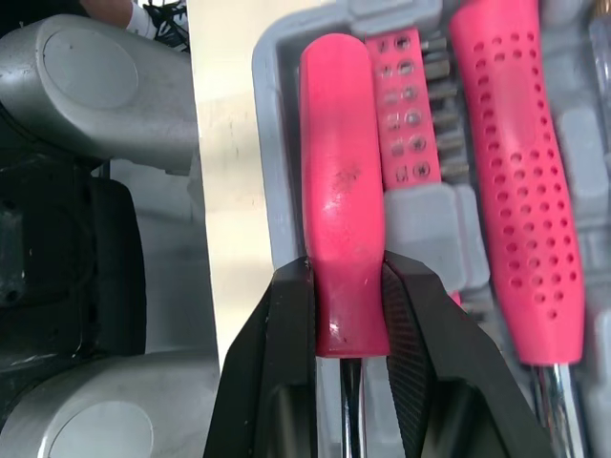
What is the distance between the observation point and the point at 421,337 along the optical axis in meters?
0.063

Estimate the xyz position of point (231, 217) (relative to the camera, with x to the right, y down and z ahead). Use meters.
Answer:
(-0.028, -0.005, 0.137)

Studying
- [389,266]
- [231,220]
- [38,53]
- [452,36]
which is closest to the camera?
[389,266]

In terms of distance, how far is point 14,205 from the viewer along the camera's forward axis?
0.674ft

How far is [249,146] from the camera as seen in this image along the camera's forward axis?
13.7cm

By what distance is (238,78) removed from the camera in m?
0.140

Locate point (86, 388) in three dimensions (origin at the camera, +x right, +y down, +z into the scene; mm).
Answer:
(-118, 84, 199)

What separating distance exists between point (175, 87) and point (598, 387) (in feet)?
0.947

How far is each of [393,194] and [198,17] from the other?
106 mm

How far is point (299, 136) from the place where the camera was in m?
0.118

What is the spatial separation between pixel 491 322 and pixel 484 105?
6.2 cm

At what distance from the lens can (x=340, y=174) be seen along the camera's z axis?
96 mm

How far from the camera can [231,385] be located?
0.198 feet

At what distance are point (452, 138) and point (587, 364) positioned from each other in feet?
0.237

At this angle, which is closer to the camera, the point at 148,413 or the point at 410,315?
the point at 410,315

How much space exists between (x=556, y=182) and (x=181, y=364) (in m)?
0.237

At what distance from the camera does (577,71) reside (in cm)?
10.8

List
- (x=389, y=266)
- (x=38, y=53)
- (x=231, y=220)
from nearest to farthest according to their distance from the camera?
1. (x=389, y=266)
2. (x=231, y=220)
3. (x=38, y=53)

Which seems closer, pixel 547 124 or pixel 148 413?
pixel 547 124

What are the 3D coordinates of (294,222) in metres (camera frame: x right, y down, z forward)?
(-0.004, -0.002, 0.111)

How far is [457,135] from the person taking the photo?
0.111 m

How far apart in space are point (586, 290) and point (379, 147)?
0.231 feet

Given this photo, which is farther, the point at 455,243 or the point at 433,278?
the point at 455,243
